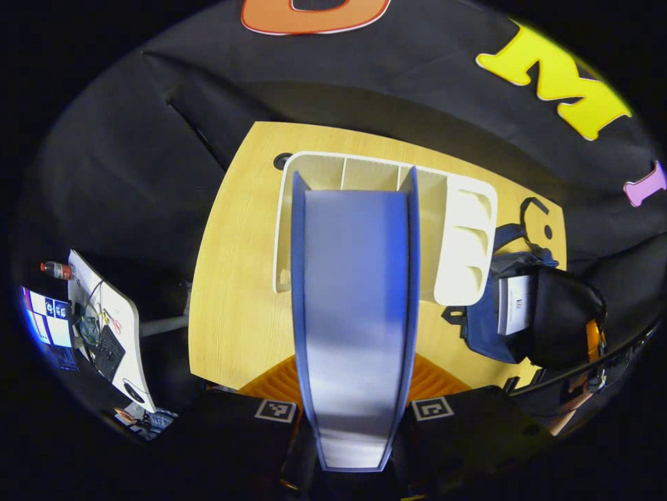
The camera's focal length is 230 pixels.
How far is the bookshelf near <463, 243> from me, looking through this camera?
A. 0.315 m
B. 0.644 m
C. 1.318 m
A.
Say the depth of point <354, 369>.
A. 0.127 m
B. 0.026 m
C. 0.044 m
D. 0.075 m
D.
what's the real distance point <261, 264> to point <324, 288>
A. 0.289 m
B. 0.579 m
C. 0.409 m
C.
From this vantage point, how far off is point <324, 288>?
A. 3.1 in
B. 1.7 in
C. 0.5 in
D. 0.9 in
A.
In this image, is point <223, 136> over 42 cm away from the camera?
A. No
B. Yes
B.
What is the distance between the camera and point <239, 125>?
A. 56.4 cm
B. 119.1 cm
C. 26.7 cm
A.
